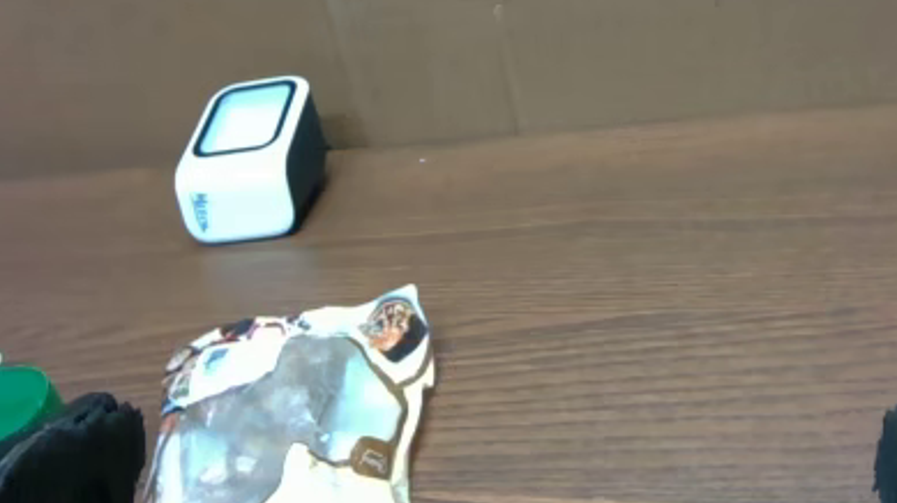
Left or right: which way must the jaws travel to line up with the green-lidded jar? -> left
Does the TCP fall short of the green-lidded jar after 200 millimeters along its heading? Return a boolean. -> false
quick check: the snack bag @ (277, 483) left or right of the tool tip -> left
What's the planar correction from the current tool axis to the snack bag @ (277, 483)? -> left 102 millimeters, down 177 millimeters
